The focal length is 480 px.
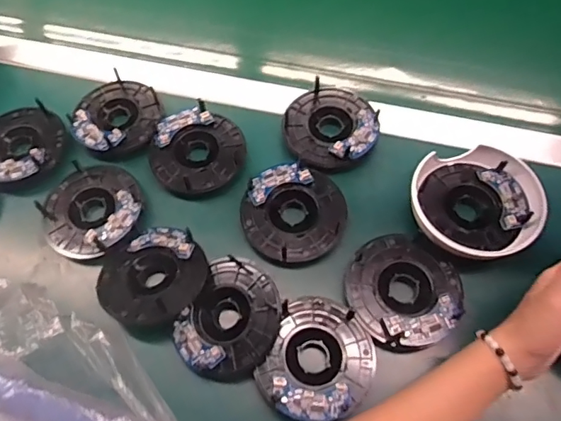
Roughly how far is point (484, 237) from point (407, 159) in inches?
4.40

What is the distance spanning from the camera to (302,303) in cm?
43.9

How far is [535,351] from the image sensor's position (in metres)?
0.35

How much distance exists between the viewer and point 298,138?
516mm

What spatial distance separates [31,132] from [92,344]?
26.0 centimetres

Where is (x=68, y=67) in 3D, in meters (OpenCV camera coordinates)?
(-0.271, -0.183, 0.603)

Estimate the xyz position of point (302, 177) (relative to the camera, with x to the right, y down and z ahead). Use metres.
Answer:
(0.022, -0.033, 0.487)

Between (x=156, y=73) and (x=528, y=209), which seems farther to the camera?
(x=156, y=73)

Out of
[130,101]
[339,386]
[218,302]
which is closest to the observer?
[339,386]

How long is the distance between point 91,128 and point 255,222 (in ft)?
0.70

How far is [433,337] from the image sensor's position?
1.385ft

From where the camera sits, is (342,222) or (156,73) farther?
(156,73)

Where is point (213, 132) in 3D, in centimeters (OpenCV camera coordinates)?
(-7.3, -8.5, 52.3)

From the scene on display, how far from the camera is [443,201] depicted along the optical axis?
477 millimetres

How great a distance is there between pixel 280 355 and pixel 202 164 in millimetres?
212

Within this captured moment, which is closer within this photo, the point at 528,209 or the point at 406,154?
the point at 528,209

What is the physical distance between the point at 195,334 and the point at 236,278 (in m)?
0.06

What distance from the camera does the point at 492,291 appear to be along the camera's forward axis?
1.489 feet

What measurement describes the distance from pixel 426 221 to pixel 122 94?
1.196ft

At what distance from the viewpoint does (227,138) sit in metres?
0.52

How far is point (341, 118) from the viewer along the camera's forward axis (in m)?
0.53

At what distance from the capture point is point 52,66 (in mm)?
603

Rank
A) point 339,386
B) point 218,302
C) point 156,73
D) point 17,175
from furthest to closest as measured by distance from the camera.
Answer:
point 156,73, point 17,175, point 218,302, point 339,386
